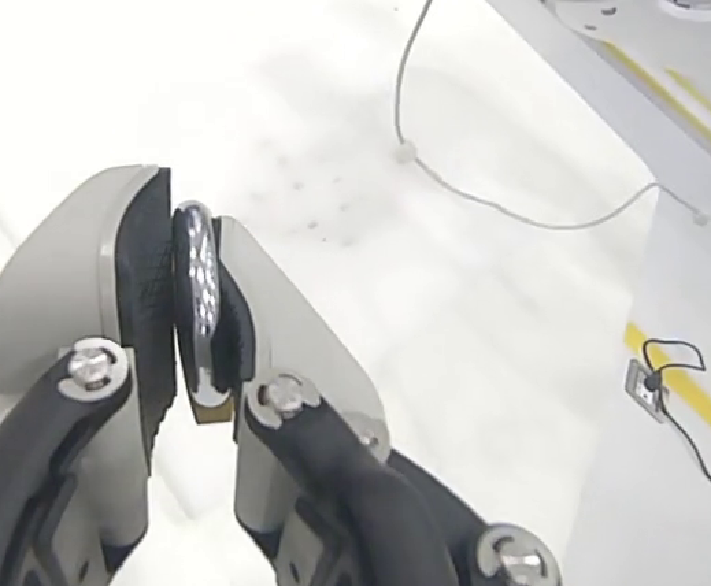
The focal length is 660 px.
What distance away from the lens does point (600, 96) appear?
2.623 m

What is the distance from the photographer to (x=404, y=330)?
0.357 meters

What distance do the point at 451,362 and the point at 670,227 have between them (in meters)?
2.335

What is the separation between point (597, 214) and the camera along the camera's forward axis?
1.869 ft

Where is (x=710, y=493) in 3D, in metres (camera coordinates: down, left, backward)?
(0.499, -0.876, -1.883)

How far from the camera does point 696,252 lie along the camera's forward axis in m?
2.504

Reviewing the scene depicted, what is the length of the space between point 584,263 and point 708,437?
171.6 centimetres

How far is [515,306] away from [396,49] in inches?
8.16

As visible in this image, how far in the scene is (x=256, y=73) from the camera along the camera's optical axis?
37.8 centimetres

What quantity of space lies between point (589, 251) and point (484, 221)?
115mm

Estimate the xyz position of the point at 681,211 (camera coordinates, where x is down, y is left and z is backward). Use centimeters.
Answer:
(-29.7, -114.3, -260.0)

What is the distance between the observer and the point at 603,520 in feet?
5.201

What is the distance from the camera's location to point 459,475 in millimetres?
338

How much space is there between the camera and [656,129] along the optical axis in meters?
2.815

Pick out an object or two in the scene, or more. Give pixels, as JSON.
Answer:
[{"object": "padlock", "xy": [200, 308]}]
